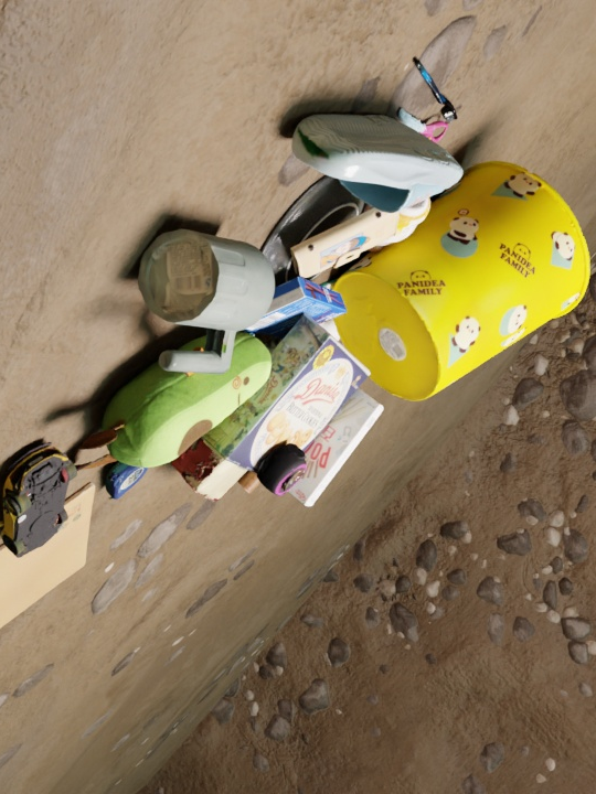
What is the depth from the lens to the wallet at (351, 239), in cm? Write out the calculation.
Opposite edges: (293, 266), (398, 215)
Real size across the line of sight ≈ 12.1 cm
Size in pixels = √((398 - 293)² + (266 - 215)²) = 117 px
Focal length ≈ 1010 px
Distance = focal length · real size / size in pixels = 1010 · 12.1 / 117 = 104.5 cm
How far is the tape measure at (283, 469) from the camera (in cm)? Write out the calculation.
Opposite edges: (300, 448), (263, 487)
Real size across the line of sight ≈ 6.2 cm
Size in pixels = √((300 - 263)² + (487 - 448)²) = 54 px
Distance = focal length · real size / size in pixels = 1010 · 6.2 / 54 = 116.0 cm
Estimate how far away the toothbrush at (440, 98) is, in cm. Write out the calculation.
Opposite edges: (415, 57), (448, 122)
Real size across the line of sight ≈ 7.8 cm
Size in pixels = √((448 - 415)² + (122 - 57)²) = 73 px
Distance = focal length · real size / size in pixels = 1010 · 7.8 / 73 = 107.9 cm
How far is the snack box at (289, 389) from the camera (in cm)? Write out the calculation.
Opposite edges: (332, 324), (221, 458)
Real size across the line of sight ≈ 20.2 cm
Size in pixels = √((332 - 221)² + (458 - 324)²) = 174 px
Distance = focal length · real size / size in pixels = 1010 · 20.2 / 174 = 117.3 cm
